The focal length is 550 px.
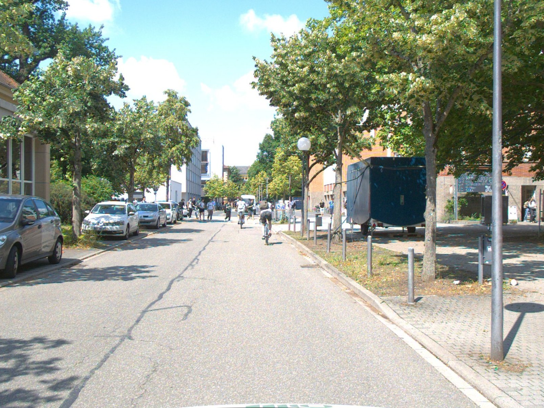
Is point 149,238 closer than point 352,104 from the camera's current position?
No

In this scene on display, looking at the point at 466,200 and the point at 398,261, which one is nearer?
the point at 398,261

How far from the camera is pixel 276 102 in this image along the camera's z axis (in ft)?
63.6

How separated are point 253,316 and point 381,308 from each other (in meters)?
1.98

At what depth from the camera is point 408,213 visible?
2140cm

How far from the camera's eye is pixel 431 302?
8046 mm

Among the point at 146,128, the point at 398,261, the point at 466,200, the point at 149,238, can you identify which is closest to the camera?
the point at 398,261

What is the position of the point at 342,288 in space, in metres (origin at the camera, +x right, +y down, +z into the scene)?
(1.28, 1.46, 9.99)

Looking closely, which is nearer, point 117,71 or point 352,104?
point 352,104

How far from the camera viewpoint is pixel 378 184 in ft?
70.1

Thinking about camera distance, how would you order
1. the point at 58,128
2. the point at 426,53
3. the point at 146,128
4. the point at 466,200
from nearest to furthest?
the point at 426,53 → the point at 58,128 → the point at 146,128 → the point at 466,200

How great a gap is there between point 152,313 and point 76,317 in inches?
39.0

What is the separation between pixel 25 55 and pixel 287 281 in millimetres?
6404

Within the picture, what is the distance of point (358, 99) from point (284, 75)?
8.46 feet

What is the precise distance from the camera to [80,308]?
7.87 m

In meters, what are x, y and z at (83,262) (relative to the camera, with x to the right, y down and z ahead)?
(-4.91, 1.46, 14.23)

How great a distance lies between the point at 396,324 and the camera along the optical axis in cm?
698

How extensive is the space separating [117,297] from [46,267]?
4829 millimetres

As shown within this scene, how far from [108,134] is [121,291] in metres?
17.9

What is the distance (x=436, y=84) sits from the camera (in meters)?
8.12

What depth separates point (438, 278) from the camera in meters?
9.62

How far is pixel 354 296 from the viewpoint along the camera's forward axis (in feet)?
30.1

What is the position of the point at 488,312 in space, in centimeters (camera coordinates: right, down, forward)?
(288, 138, 738)
